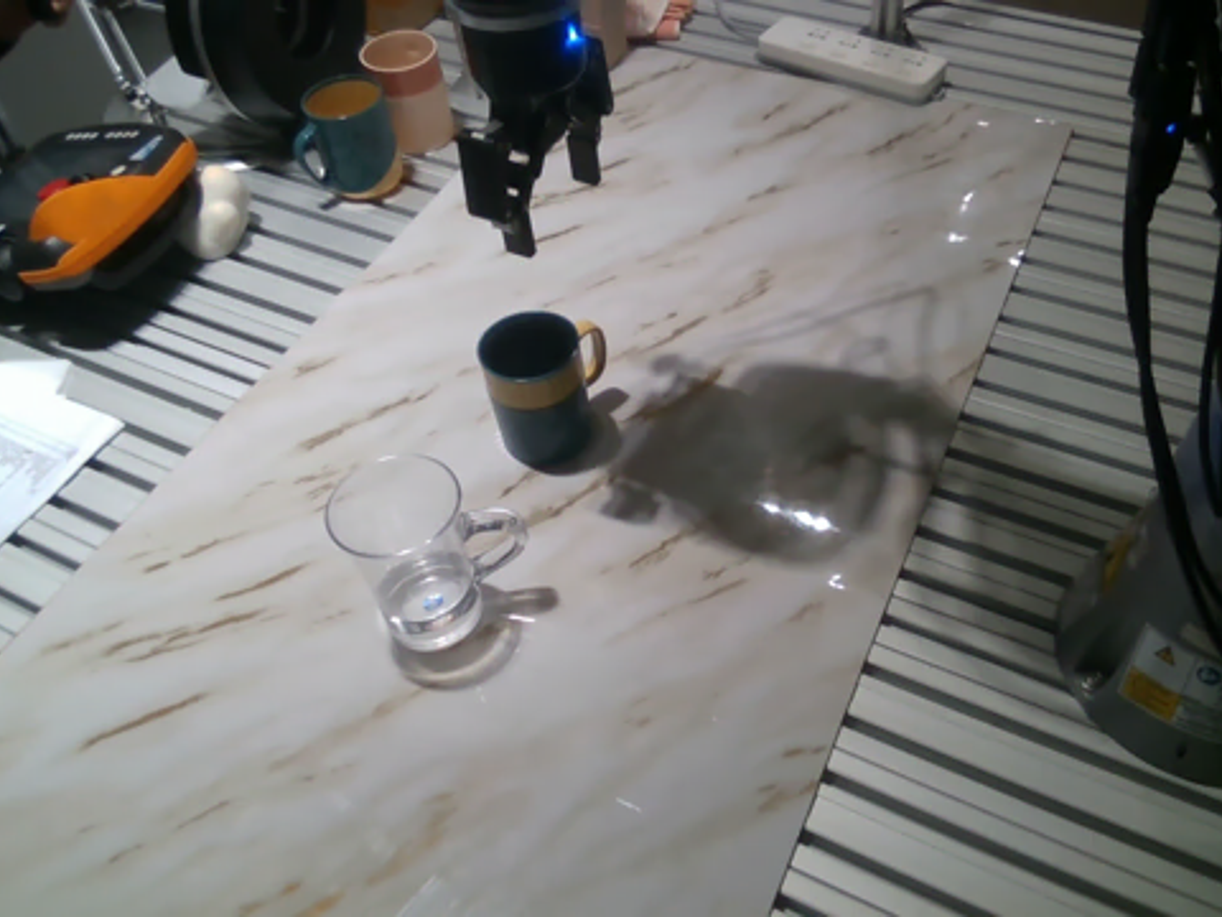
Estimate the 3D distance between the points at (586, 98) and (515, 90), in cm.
12.1
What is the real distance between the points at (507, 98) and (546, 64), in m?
0.033
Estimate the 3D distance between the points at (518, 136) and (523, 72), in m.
0.045
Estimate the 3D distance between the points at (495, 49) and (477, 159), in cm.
6.6
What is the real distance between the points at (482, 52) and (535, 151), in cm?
7.1
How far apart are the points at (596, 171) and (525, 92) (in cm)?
13.1
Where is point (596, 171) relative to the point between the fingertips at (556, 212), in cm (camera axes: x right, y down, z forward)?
2.8, -3.2, 1.4
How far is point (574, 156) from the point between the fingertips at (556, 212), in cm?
4.7
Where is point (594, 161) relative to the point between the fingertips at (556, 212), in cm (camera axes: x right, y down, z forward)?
2.6, -3.8, 0.8
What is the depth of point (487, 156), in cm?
72.4
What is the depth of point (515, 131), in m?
0.740
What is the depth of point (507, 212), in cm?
75.5
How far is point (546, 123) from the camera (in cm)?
75.1
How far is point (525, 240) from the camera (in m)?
0.794
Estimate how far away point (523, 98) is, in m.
0.735
